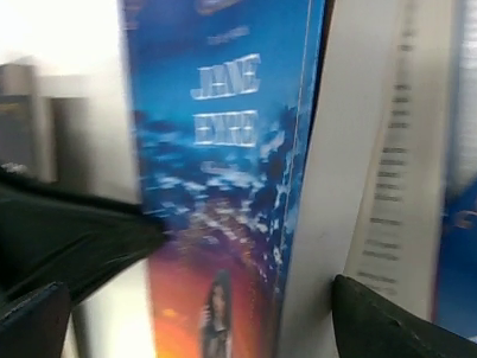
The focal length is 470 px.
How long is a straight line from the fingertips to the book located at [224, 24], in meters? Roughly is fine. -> approx. 0.10 m
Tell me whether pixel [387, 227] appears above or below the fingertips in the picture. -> above
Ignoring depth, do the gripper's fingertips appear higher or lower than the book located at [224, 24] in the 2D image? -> lower
